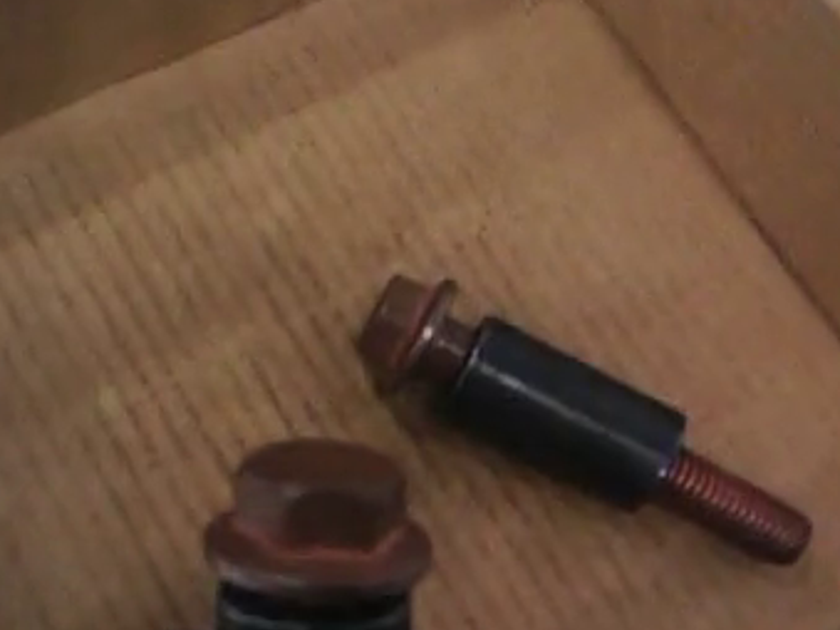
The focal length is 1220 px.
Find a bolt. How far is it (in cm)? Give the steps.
Location: (526, 398)
Edge pixels: (369, 314), (809, 521)
Size in the image = √((809 - 369)² + (521 - 314)²) = 486 px
Actual size ≈ 7.6 cm
Distance = focal length × actual size / size in the image = 1220 × 7.6 / 486 = 19.1 cm
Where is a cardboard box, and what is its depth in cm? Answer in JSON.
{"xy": [53, 202], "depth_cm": 20.2}
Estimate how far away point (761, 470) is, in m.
0.20
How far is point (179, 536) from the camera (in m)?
0.19
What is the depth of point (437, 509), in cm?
19.3
